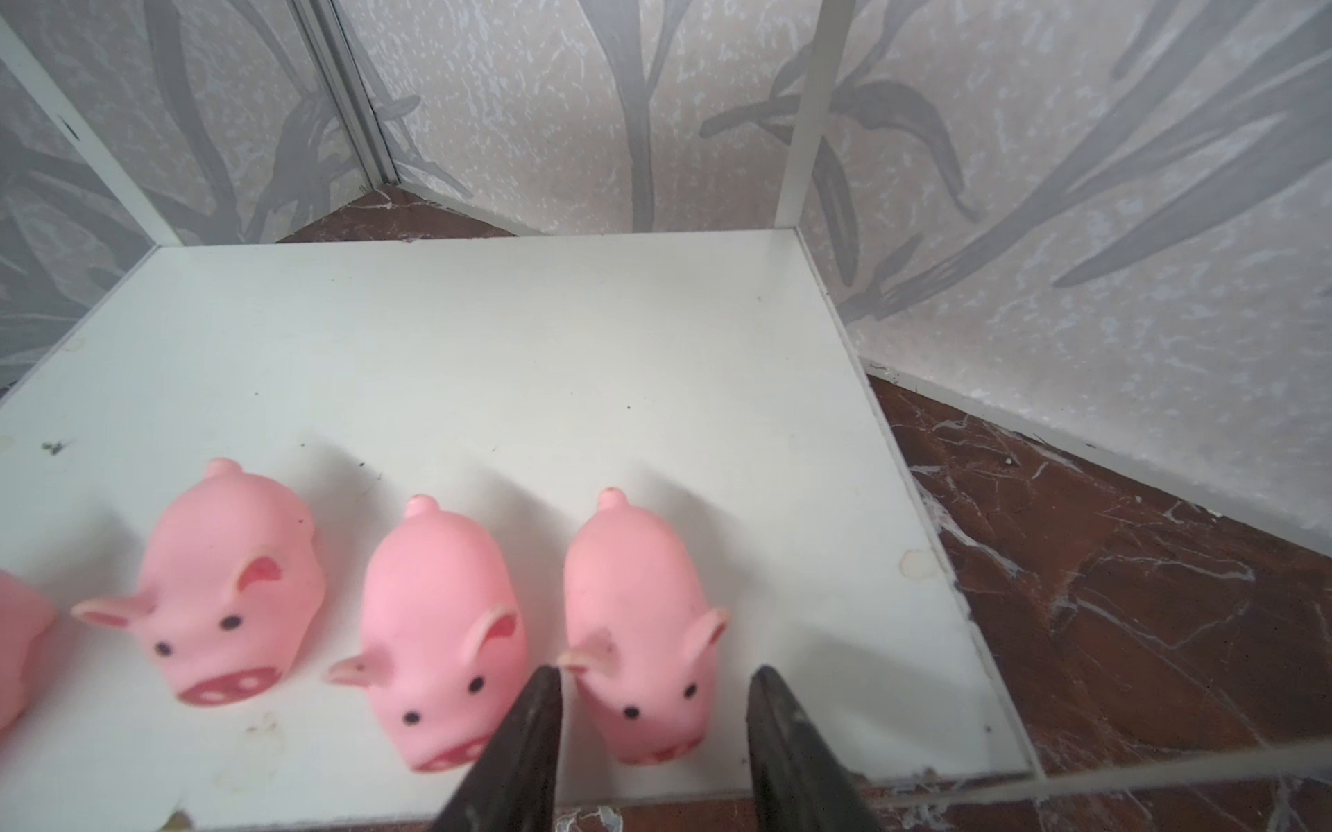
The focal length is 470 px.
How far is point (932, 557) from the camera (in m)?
0.124
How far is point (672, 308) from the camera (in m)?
0.185
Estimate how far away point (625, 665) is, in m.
0.085
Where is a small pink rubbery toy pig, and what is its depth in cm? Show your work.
Position in the image: (645, 628)
Opposite edges: (567, 668), (702, 588)
Size in pixels = sqrt((702 - 567)^2 + (668 - 588)^2) = 157 px
Physical size: about 3.0 cm
Depth = focal length * physical size / size in pixels = 470 * 3.0 / 157 = 9.0 cm
